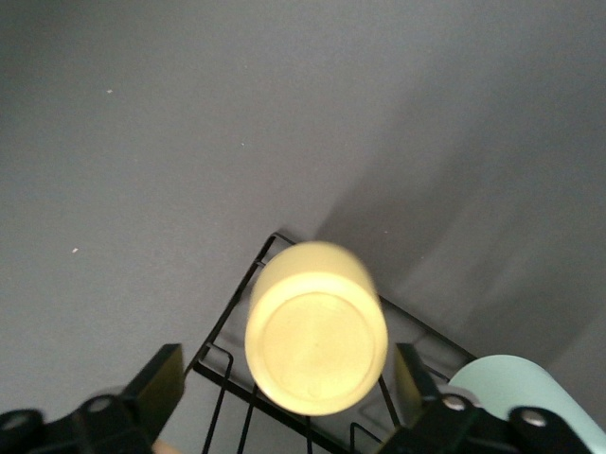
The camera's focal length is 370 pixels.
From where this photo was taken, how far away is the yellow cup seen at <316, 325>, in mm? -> Depth: 146 millimeters.
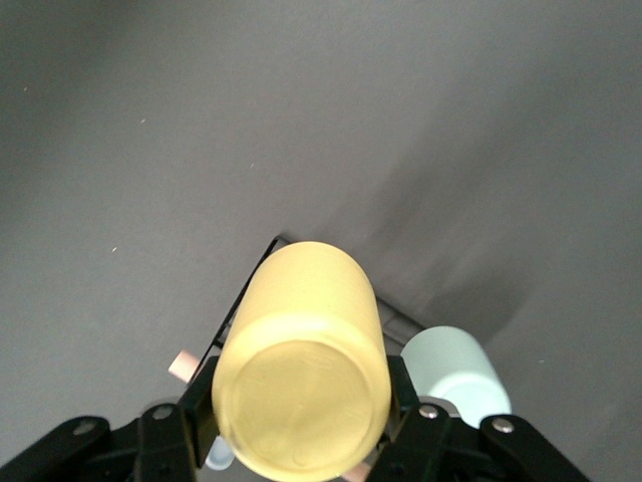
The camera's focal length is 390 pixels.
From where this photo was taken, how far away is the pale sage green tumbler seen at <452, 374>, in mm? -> Depth: 255 millimeters.
